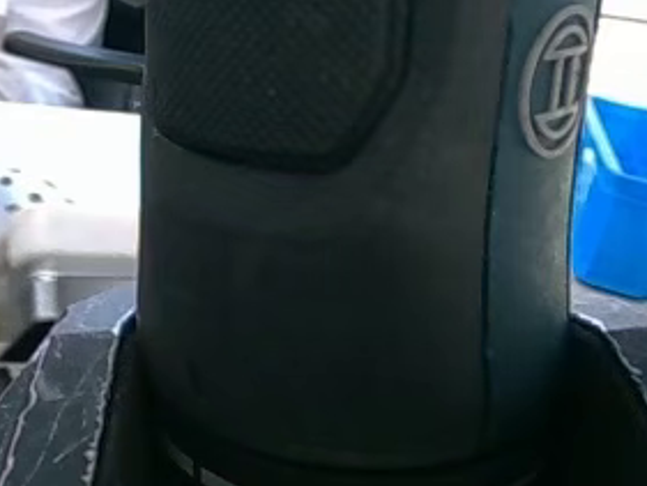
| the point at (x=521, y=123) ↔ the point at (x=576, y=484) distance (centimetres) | 3.3 |
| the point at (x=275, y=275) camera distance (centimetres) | 6.7 |
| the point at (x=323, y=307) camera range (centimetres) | 6.7 |
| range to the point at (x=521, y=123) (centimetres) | 6.4 |
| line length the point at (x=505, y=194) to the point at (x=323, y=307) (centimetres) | 1.6 |
